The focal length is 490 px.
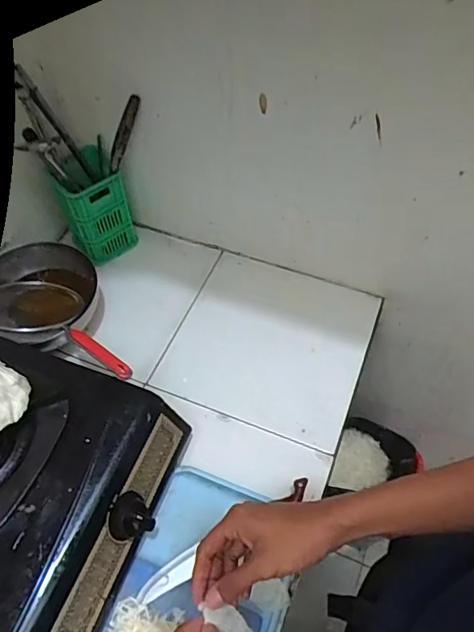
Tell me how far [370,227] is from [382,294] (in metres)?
0.147

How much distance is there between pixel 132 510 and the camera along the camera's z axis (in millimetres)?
556

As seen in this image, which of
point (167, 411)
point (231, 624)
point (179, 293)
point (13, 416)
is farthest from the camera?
point (179, 293)

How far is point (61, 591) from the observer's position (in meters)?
0.509

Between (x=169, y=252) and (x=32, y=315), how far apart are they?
260 mm

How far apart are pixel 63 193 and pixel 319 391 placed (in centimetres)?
49.4

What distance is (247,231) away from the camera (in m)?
0.845

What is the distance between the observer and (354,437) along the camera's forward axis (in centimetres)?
114.2

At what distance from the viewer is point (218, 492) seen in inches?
25.67

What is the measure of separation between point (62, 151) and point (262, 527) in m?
0.648

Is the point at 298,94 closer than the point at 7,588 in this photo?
No

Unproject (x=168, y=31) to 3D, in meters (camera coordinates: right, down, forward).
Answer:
(-0.083, -0.343, 0.597)

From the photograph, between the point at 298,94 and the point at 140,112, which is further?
the point at 140,112

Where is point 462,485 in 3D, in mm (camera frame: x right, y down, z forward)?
(184, 138, 404)

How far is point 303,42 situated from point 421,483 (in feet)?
1.432

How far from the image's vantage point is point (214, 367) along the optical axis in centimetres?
75.7

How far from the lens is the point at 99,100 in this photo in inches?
28.53

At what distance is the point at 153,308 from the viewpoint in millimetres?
811

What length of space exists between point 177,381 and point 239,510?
0.994 ft

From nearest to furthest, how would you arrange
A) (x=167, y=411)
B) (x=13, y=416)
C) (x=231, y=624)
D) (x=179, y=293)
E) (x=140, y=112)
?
(x=231, y=624) → (x=13, y=416) → (x=167, y=411) → (x=140, y=112) → (x=179, y=293)

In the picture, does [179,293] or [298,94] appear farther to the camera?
[179,293]

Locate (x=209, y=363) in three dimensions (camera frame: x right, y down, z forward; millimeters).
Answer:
(-42, 73, 758)

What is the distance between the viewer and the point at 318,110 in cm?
61.2
